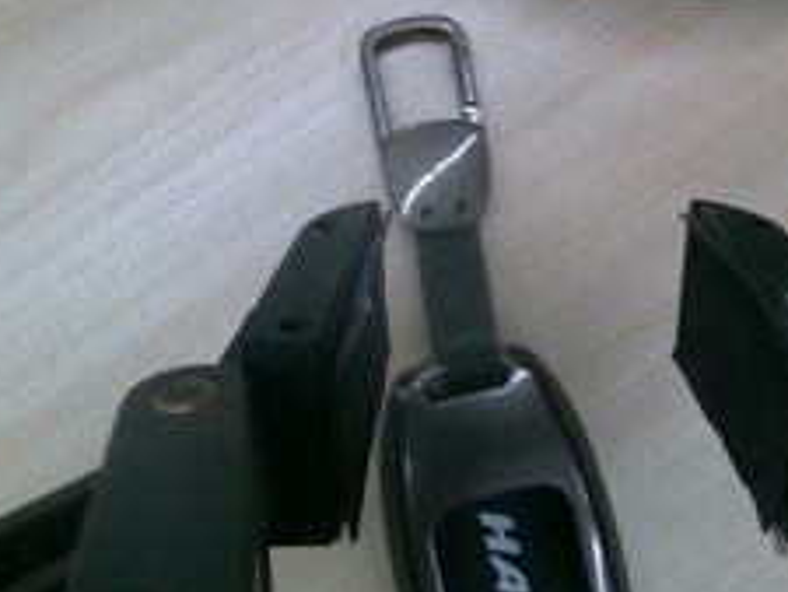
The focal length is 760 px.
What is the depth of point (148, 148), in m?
0.146
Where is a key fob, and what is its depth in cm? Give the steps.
Pixel: (506, 555)
Edges: (388, 526), (601, 483)
Size in the image = √((601 − 388)² + (526 − 483)²) = 217 px
Real size ≈ 3.8 cm
Depth = focal length × real size ÷ size in the image = 760 × 3.8 ÷ 217 = 13.3 cm
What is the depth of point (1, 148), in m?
0.143
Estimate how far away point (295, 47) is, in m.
0.150
